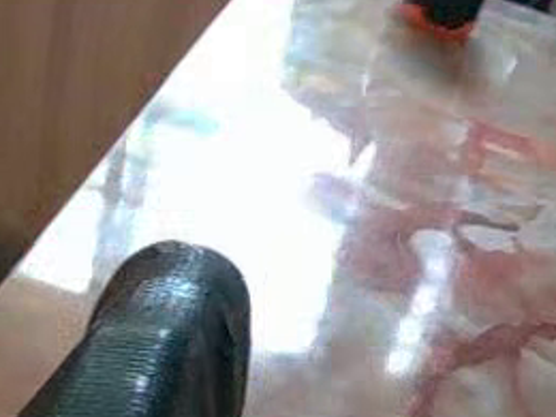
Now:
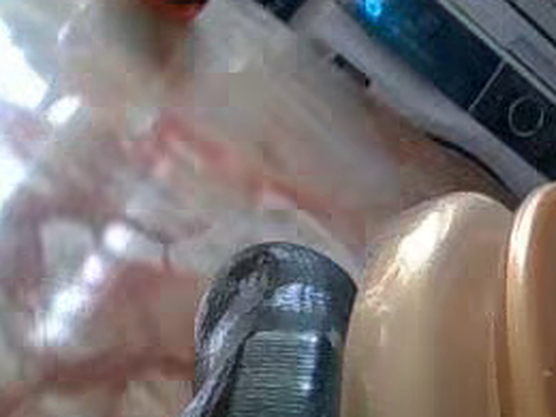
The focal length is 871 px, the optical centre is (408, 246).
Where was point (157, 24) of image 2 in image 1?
[441, 49]
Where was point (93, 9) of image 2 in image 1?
[383, 54]
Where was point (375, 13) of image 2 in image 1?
out of view
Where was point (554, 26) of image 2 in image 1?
out of view
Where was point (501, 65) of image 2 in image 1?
out of view
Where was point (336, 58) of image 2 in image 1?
out of view
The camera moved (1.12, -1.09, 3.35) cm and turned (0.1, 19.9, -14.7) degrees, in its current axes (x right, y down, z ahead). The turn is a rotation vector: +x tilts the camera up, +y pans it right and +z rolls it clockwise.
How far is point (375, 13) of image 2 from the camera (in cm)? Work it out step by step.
In image 1: out of view, so can't triangulate
Depth by eye ≈ 85.9 cm
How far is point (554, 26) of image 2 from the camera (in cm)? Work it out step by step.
In image 1: out of view, so can't triangulate
Depth by eye ≈ 87.0 cm
